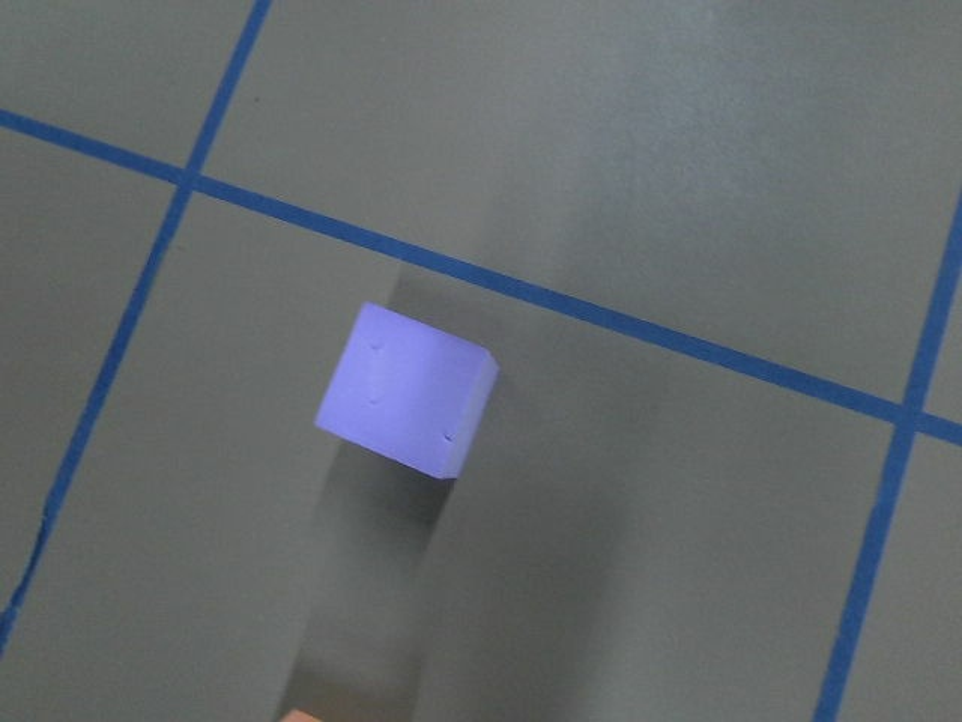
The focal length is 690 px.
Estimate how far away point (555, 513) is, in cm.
35.2
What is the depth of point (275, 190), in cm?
39.5
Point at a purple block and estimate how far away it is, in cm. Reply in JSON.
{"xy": [409, 390], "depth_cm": 30.7}
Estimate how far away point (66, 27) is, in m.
0.424
